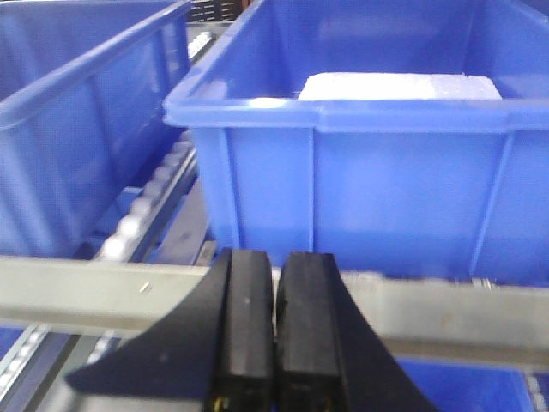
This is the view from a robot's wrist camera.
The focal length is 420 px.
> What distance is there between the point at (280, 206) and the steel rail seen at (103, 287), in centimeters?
19.8 centimeters
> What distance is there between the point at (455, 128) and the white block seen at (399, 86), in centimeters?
30.7 centimeters
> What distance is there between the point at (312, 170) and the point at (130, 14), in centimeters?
46.6 centimeters
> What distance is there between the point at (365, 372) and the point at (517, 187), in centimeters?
31.6 centimeters
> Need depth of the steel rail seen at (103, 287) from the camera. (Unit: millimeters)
422 millimeters
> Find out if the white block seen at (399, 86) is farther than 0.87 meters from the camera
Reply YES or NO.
NO
